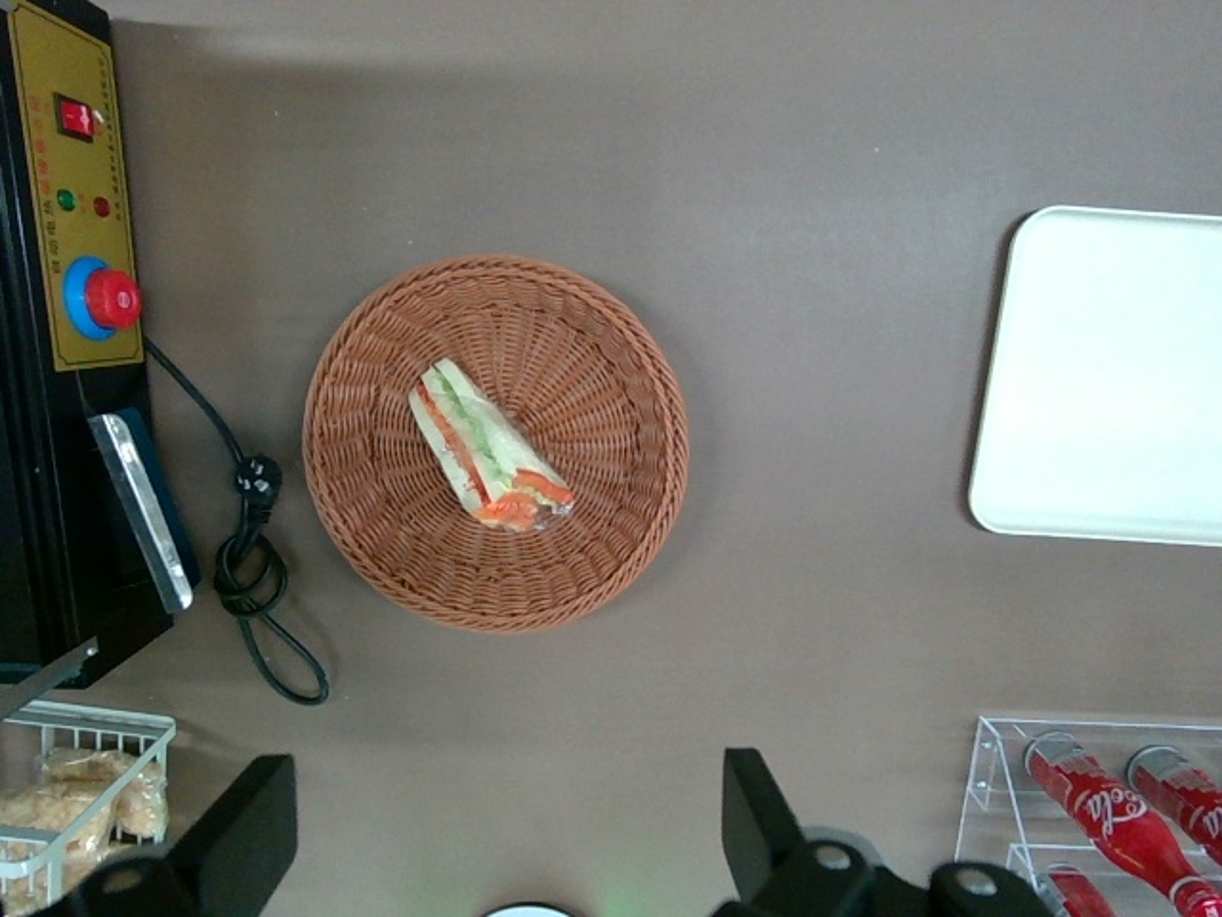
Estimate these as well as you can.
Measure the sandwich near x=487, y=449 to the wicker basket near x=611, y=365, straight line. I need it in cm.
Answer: About 13.0 centimeters
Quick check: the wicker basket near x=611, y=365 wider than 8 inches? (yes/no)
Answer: Yes
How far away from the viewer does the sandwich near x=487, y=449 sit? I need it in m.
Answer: About 0.519 meters
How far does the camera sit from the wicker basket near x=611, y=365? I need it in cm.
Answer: About 58.8 centimeters
